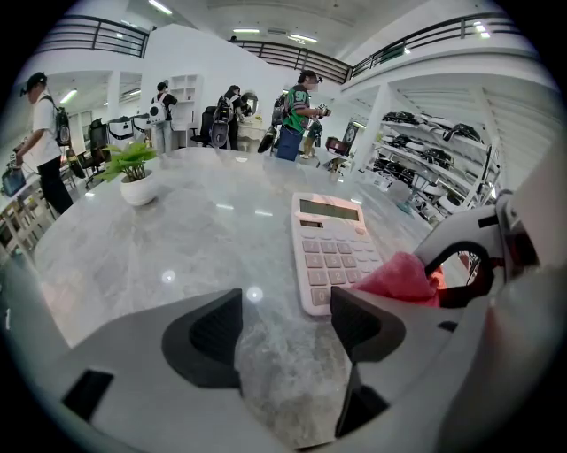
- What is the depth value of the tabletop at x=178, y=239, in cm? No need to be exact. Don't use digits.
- Thirteen centimetres.
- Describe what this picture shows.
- A gripper reaches over a glossy marble-patterned table with a calculator, a small potted plant and a pinkish-red cloth, while several people stand or walk in a bright white room behind it.
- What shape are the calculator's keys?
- Roughly square with rounded corners
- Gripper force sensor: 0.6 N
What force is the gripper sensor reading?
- 0.6 N
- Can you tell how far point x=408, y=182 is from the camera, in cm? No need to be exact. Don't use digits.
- One hundred forty-four centimetres.
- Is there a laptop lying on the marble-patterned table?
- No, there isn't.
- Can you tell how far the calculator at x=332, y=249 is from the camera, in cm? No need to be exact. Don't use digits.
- Fourteen centimetres.
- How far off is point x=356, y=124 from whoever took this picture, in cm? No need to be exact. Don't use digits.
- Three hundred sixty-five centimetres.
